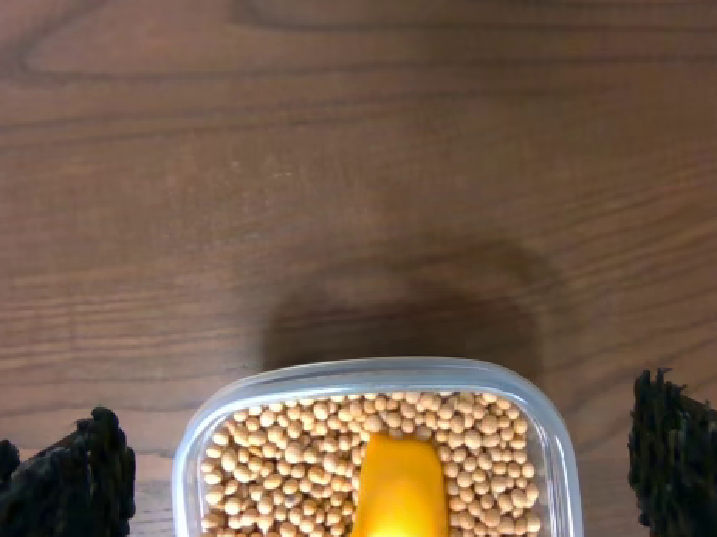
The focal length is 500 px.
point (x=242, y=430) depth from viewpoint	213 mm
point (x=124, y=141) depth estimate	273 mm
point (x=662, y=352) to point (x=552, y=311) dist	61 mm
